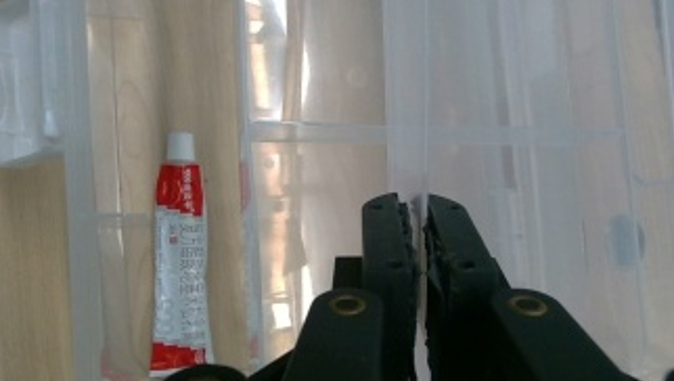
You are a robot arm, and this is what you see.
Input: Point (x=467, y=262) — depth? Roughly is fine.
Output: 78 mm
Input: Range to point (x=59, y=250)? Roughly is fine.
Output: 250 mm
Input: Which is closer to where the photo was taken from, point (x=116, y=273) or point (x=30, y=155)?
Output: point (x=30, y=155)
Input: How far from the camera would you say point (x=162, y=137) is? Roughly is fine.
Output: 272 mm
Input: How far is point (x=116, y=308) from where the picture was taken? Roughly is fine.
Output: 256 mm
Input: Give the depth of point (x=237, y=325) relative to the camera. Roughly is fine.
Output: 272 mm
